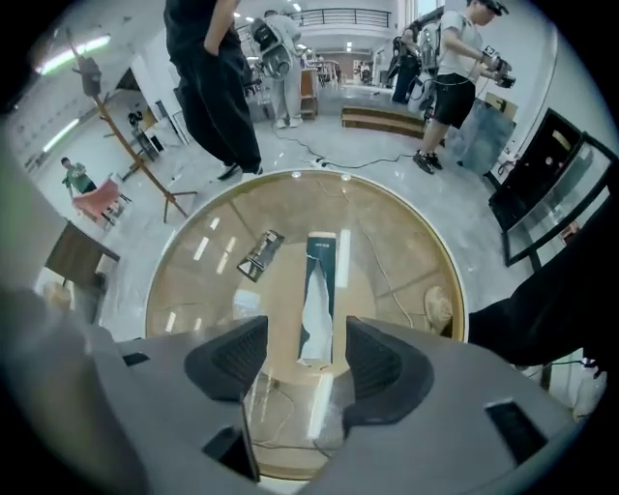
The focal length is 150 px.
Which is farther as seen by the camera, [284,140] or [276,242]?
[284,140]

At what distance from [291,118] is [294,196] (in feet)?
6.840

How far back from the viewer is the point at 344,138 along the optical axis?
4.630 ft

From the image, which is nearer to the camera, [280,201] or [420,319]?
[280,201]

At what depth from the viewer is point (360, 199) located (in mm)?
341

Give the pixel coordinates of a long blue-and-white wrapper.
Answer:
(320,289)

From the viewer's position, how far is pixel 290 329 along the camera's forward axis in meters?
0.398

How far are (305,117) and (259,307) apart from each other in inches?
102.03

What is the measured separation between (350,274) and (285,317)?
248mm

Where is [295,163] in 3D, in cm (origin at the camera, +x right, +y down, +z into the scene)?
(-12.1, -69.0, 118.6)

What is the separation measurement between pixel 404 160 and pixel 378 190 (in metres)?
1.300

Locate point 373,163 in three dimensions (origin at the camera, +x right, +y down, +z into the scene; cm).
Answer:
(55.8, -68.0, 111.2)

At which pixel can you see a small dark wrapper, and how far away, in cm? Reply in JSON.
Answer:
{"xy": [258, 253], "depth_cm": 23.3}

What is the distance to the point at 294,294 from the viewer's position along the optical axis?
1.475 ft

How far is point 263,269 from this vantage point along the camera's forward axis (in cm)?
22.1

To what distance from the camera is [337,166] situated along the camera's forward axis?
1.098 meters

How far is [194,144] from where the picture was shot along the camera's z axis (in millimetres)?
1859

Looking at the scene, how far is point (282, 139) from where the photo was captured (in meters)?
1.516

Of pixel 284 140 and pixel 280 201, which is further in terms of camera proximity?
pixel 284 140
